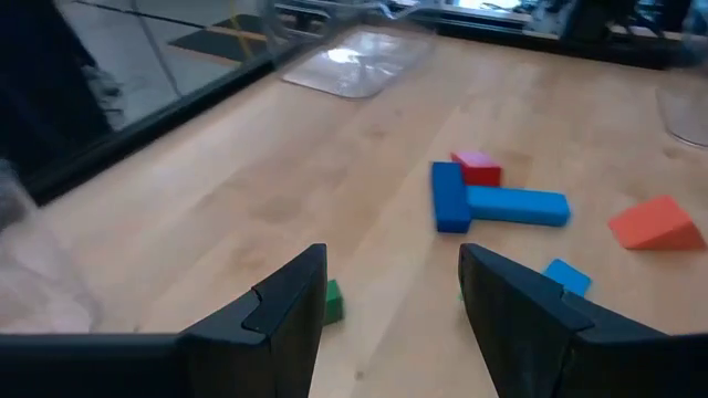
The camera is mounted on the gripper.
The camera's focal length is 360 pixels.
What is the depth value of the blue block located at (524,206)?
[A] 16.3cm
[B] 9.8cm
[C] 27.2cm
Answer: [C]
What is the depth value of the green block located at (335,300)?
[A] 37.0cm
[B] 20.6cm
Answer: [B]
